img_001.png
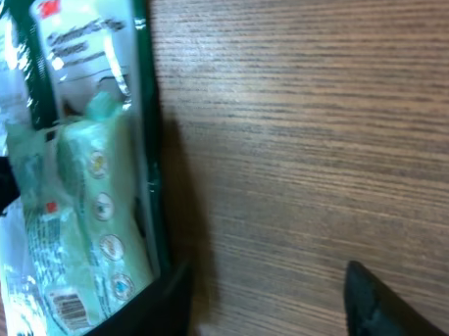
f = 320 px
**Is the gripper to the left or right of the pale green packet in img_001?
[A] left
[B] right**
[B]

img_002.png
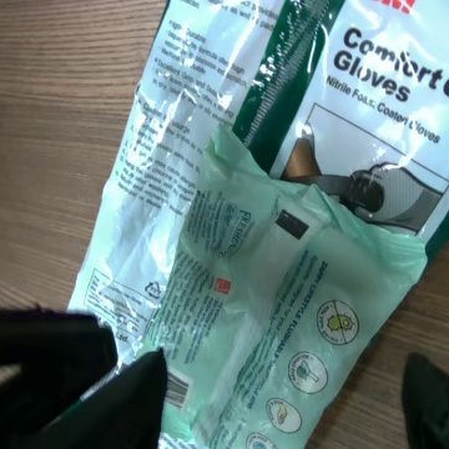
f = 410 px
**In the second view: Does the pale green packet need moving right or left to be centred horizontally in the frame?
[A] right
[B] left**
[B]

